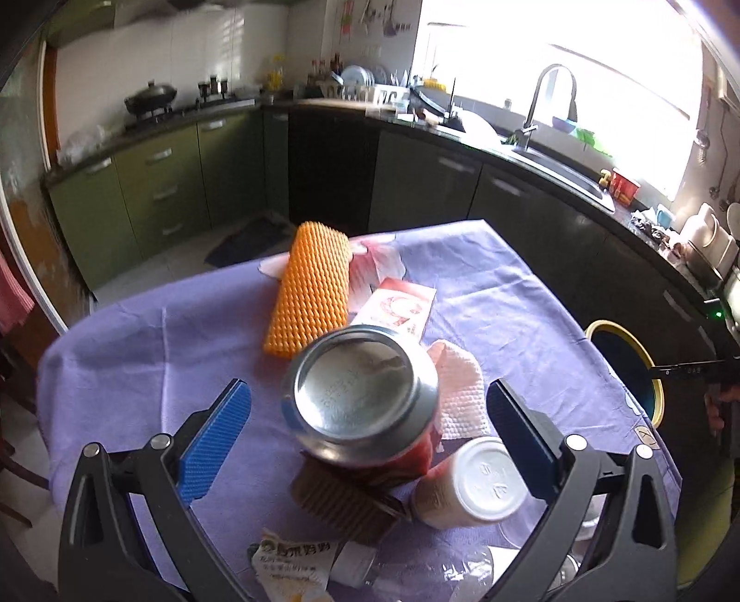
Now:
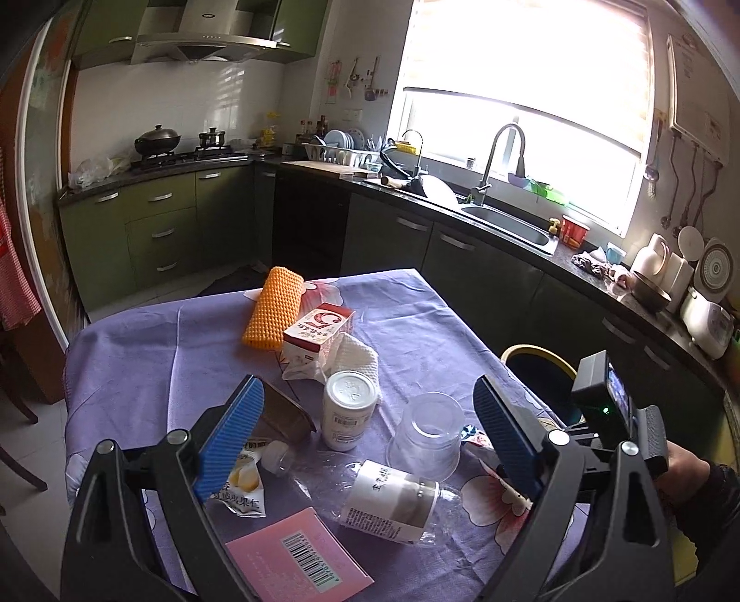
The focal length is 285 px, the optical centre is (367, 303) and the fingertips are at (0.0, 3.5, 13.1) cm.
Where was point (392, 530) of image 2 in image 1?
out of view
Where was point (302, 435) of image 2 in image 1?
[385, 526]
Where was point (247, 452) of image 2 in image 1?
[307, 572]
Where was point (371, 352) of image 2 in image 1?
[475, 364]
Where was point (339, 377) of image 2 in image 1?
[471, 455]
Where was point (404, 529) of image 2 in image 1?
out of view
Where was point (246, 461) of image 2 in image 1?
[307, 586]
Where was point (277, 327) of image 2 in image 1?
[318, 324]
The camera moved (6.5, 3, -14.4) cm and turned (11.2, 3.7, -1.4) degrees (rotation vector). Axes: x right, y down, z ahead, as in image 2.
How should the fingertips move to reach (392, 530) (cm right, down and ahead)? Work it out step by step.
Match in image 1: out of view, so can't triangulate
Estimated depth ≈ 16.8 cm
Right of the camera ≈ 1.9 cm
Down from the camera ≈ 17.6 cm
Offset = (right, down, depth) - fingertips = (1.9, 17.6, 16.8) - (0.0, 3.5, 13.1) = (1.9, 14.1, 3.7) cm
Between the fingers? no
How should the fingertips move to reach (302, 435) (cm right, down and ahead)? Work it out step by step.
Match in image 1: (385, 526)
Lens distortion: too large to triangulate
Estimated depth ≈ 25.2 cm
Right of the camera ≈ -6.3 cm
Down from the camera ≈ 12.9 cm
Offset = (right, down, depth) - fingertips = (-6.3, 12.9, 25.2) - (0.0, 3.5, 13.1) = (-6.3, 9.4, 12.1) cm
Between the fingers? no
